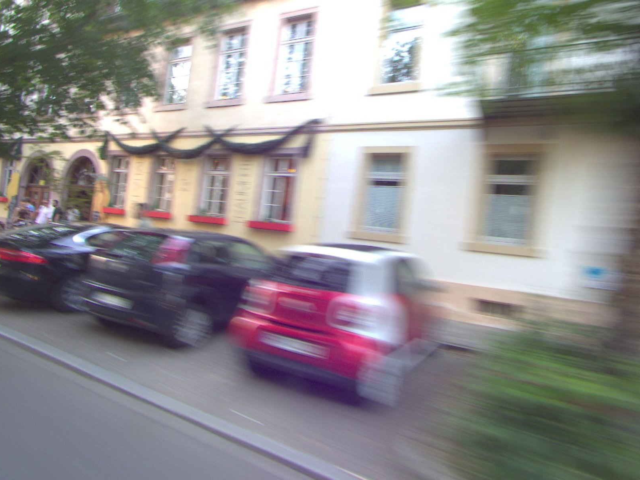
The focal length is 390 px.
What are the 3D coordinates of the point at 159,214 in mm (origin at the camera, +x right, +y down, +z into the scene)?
(-5288, -806, 13117)

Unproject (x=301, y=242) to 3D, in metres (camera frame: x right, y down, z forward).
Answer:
(-0.50, 0.06, 10.78)

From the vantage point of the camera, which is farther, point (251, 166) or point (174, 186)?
point (174, 186)

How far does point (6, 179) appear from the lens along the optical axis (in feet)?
62.0

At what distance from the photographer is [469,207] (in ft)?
28.8

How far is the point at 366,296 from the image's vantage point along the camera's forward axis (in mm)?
3927

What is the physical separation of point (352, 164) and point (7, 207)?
17.1 meters

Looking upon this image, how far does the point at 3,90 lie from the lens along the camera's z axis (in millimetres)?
7878

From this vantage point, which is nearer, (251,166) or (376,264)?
(376,264)

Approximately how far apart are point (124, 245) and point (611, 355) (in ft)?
18.2

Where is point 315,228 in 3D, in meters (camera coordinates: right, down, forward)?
(-0.12, -0.29, 10.62)

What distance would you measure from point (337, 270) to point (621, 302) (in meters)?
2.34

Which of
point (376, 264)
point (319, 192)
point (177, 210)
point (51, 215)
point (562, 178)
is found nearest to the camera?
point (376, 264)

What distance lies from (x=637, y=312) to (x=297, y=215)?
881 cm

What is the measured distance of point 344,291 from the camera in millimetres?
3830

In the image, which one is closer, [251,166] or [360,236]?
[360,236]

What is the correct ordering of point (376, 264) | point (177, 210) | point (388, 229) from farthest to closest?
1. point (177, 210)
2. point (388, 229)
3. point (376, 264)

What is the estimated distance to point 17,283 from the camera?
555cm

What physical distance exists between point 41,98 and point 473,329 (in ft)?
29.1

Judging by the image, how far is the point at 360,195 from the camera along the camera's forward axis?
10.0 metres

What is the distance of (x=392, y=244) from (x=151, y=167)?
913 centimetres

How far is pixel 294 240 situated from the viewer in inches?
428

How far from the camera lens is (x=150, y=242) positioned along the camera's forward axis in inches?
204
